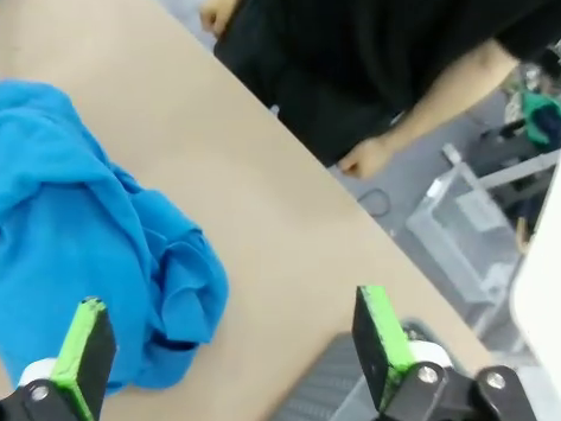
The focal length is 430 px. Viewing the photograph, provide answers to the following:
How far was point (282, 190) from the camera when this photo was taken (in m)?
0.520

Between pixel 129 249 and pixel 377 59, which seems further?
pixel 377 59

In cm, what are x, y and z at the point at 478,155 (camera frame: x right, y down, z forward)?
(97.6, -26.6, 195.8)

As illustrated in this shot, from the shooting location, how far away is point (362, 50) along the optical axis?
0.550 metres

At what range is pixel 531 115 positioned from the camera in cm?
159.2

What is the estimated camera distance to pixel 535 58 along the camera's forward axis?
19.22 inches

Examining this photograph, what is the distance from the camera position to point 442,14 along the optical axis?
476 mm

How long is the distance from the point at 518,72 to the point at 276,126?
8.568 feet

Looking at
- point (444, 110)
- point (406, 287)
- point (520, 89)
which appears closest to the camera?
point (406, 287)

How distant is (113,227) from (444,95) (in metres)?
0.503

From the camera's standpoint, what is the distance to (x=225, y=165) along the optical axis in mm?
499

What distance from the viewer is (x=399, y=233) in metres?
1.722

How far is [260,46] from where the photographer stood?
0.666 metres

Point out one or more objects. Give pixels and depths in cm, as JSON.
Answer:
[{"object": "heaped tops", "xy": [42, 225], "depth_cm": 26.8}]

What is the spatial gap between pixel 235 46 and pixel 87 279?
548 mm

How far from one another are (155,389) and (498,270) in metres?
1.775

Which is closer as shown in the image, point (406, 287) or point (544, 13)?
point (544, 13)

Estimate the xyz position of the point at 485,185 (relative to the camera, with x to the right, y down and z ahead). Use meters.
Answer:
(0.937, -0.113, 1.815)
